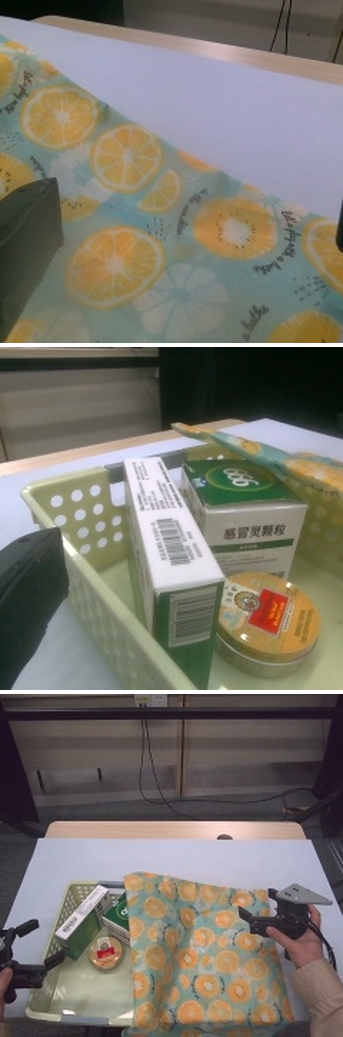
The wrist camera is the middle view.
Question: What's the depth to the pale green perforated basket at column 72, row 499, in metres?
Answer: I'd say 0.228 metres.

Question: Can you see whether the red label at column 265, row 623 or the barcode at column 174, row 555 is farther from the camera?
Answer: The red label, by depth.

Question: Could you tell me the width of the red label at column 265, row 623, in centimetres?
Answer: I'd say 1.7 centimetres.

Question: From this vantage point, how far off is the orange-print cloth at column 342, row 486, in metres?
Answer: That's 0.204 metres.

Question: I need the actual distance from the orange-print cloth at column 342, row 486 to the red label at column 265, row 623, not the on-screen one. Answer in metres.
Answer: They're about 0.103 metres apart.

